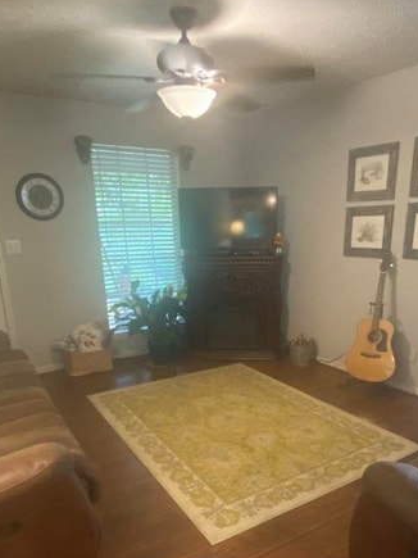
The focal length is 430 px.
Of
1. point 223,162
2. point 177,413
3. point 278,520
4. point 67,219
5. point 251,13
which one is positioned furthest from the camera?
point 223,162

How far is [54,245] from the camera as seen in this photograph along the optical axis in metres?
4.20

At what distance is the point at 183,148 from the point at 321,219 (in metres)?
1.60

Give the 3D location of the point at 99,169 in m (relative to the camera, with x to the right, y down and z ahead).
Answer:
(-1.01, -0.95, 4.41)

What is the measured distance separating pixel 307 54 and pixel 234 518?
293 cm

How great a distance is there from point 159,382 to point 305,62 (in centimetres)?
268

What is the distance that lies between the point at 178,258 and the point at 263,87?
1.82 meters

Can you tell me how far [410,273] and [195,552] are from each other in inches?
104

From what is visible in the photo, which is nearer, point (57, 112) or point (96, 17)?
point (96, 17)

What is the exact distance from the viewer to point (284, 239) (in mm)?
4542

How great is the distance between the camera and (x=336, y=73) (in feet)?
11.6

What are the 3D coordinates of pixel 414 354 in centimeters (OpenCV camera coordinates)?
(167, 63, 330)

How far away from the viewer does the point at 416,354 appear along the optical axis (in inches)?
130

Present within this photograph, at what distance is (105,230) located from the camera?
4.45 metres

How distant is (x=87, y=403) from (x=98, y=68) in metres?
2.41

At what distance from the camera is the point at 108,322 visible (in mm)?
4447

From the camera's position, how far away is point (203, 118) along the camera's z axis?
4.90 metres

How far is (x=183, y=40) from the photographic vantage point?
253 cm

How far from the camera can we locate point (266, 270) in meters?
4.30

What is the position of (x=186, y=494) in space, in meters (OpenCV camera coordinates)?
(-0.11, 1.13, 2.07)

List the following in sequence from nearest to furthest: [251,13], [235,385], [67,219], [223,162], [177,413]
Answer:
[251,13] < [177,413] < [235,385] < [67,219] < [223,162]

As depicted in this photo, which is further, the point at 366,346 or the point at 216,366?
the point at 216,366

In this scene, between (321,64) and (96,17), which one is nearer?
(96,17)
